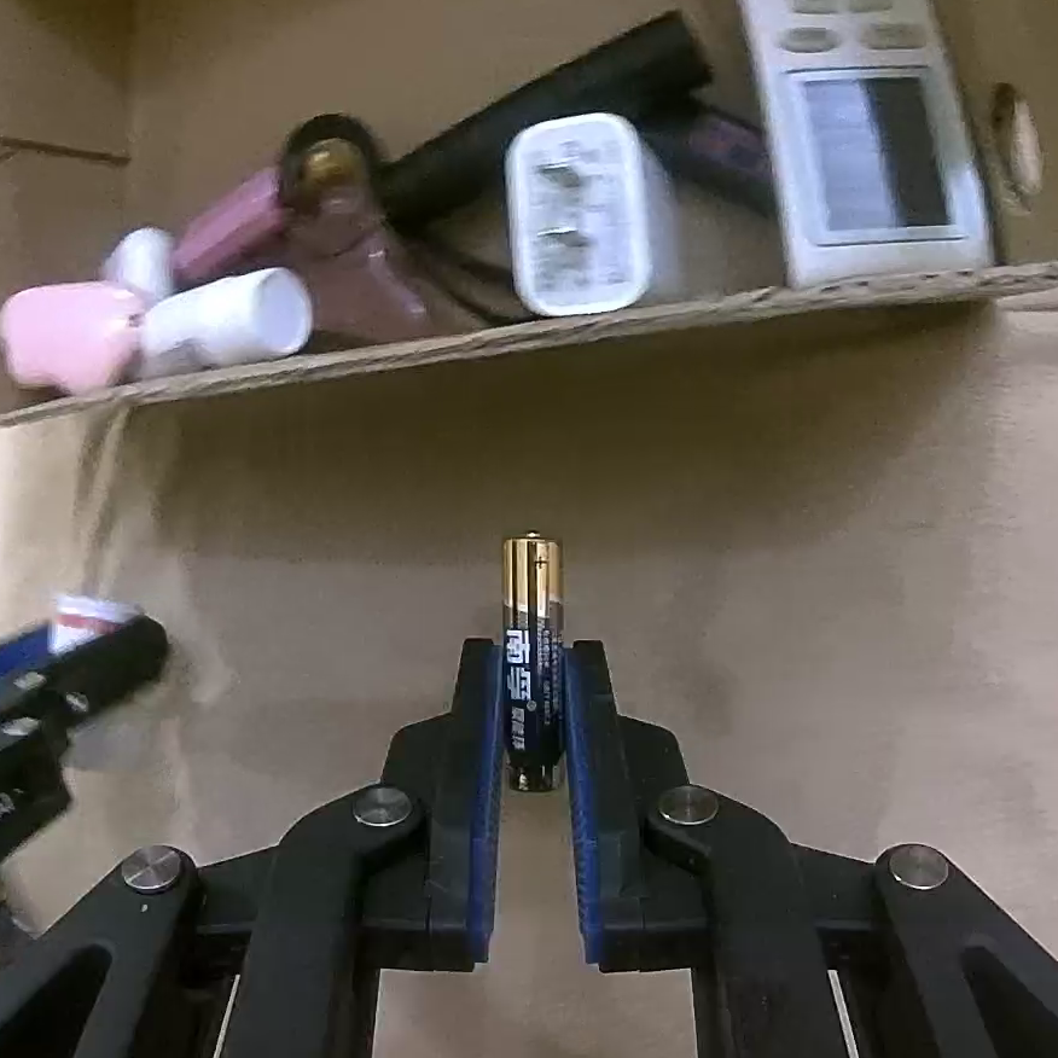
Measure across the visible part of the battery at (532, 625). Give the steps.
True size ~ 4.4 cm
Endpoints: (532, 533), (532, 791)
Apparent size = 791 - 533 = 258 px
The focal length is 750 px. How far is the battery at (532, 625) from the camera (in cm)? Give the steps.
Distance = focal length * true size / apparent size = 750 * 4.4 / 258 = 12.8 cm
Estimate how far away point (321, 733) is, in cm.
18.5
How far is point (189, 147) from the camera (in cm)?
22.8
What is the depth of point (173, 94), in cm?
22.9
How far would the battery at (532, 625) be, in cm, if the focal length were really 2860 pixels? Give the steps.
Distance = focal length * true size / apparent size = 2860 * 4.4 / 258 = 48.8 cm
